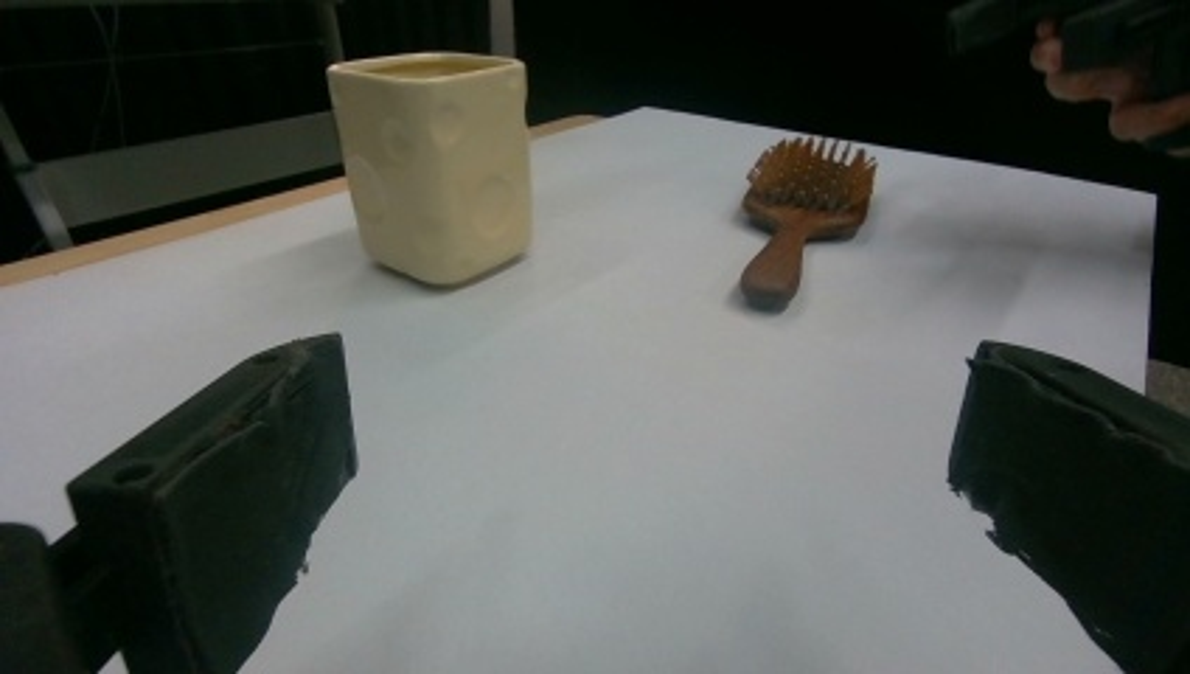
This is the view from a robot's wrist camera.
<question>Do you know how wide the cup is? Round it.</question>
<answer>The estimated width of the cup is 4 inches.</answer>
<question>At what distance from the camera does the wooden hairbrush appear? Round it.</question>
<answer>The wooden hairbrush lies at roughly 16 inches from the camera.</answer>
<question>I want to know how far the cup is from the camera. Round it.</question>
<answer>Measured from the camera, the cup is 11 inches away.</answer>
